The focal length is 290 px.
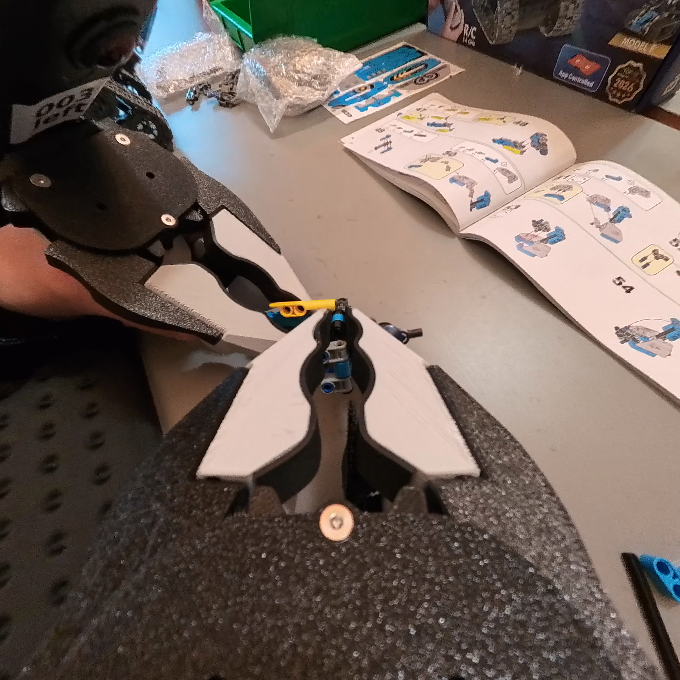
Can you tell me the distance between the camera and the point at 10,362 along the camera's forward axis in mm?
194

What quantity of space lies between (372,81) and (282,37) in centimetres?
12.4

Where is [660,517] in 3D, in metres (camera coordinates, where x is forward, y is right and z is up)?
(0.133, 0.149, -0.083)

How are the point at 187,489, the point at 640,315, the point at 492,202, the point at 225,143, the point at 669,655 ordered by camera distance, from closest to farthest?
the point at 187,489, the point at 669,655, the point at 640,315, the point at 492,202, the point at 225,143

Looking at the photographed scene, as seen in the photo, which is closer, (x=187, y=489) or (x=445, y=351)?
(x=187, y=489)

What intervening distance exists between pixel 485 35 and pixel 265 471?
20.62 inches

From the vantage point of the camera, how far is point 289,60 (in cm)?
31.9

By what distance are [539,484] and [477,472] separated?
1.2cm

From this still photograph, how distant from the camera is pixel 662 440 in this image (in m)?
0.15

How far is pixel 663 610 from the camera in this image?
119mm

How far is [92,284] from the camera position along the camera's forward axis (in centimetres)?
11.7

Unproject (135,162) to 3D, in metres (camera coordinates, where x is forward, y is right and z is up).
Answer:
(0.137, -0.099, 0.085)

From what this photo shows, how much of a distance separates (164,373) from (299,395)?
16.9cm

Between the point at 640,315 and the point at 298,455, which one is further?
the point at 640,315

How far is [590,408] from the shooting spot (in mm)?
159

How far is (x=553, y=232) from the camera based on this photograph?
202mm

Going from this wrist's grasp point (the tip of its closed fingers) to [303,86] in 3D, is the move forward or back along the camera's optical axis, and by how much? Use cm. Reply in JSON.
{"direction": "forward", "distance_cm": 16.9}

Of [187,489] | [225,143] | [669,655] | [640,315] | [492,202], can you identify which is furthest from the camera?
[225,143]

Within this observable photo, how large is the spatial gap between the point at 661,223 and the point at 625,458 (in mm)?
171

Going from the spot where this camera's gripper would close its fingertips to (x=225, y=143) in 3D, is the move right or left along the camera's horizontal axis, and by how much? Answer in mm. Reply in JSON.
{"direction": "left", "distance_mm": 138}

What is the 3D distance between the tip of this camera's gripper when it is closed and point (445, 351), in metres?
0.08

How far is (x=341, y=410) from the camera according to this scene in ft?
0.58

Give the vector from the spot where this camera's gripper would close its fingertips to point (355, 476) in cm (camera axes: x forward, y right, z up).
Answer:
(0.6, 0.9, -9.1)

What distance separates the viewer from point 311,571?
45 mm

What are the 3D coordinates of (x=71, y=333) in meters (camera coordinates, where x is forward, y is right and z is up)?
(0.204, -0.192, 0.005)

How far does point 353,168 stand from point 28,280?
0.878 feet

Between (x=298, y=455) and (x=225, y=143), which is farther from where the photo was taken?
(x=225, y=143)
